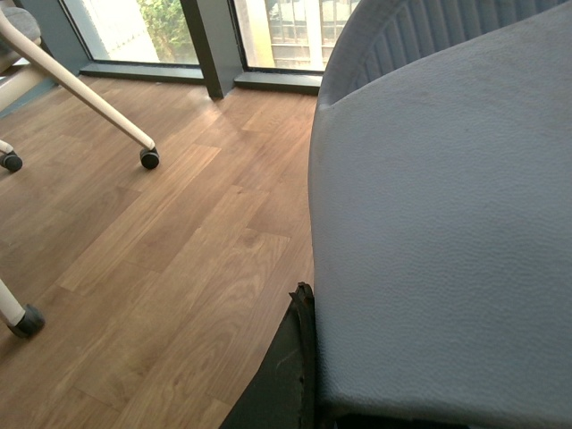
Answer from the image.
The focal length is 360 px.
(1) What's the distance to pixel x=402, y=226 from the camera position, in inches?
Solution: 2.6
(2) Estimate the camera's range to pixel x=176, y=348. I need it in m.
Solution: 0.612
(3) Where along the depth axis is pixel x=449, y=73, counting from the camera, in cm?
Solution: 7.2
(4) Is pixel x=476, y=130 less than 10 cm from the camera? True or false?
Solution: true
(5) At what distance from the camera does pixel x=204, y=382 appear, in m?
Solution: 0.563
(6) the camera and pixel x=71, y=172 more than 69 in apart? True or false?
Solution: false
